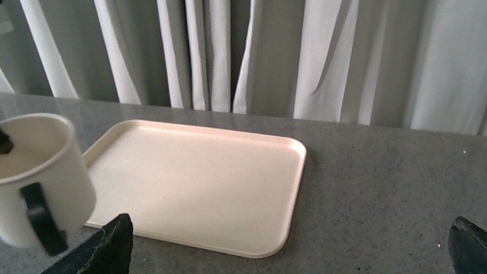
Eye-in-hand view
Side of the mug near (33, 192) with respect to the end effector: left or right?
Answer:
left
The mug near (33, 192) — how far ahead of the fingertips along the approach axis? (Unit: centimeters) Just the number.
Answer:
14.7
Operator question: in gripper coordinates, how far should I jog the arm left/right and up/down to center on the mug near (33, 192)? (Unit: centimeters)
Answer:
left: 17.6, down: 10.3
